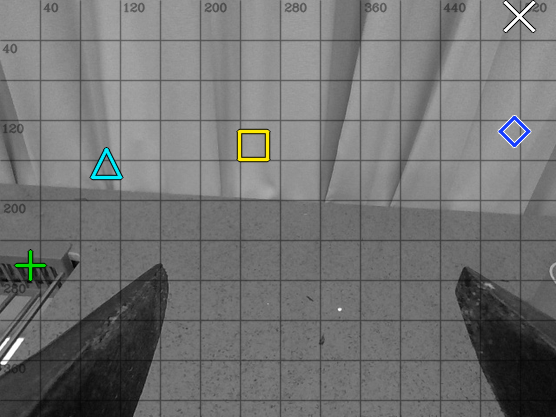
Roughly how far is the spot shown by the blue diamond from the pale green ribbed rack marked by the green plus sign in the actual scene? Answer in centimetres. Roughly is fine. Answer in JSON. {"estimate_cm": 76}
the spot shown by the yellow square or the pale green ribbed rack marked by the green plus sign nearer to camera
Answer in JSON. {"estimate": "pale green ribbed rack marked by the green plus sign"}
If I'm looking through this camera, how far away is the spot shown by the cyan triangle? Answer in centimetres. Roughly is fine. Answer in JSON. {"estimate_cm": 63}
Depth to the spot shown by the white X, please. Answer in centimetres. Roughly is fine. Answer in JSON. {"estimate_cm": 49}
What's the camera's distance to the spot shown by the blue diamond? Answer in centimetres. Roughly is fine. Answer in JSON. {"estimate_cm": 58}
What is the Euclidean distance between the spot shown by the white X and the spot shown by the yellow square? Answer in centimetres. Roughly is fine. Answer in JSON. {"estimate_cm": 44}
